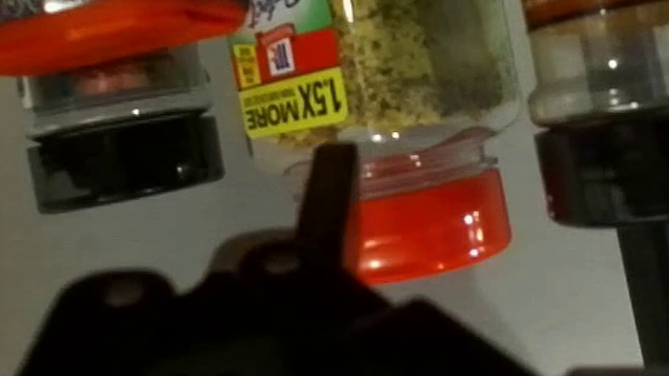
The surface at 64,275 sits 46 cm from the camera.
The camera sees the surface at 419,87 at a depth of 21 cm.
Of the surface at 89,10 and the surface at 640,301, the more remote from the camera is the surface at 640,301.
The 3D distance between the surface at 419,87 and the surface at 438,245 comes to 4 cm.
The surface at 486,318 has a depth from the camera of 47 cm.
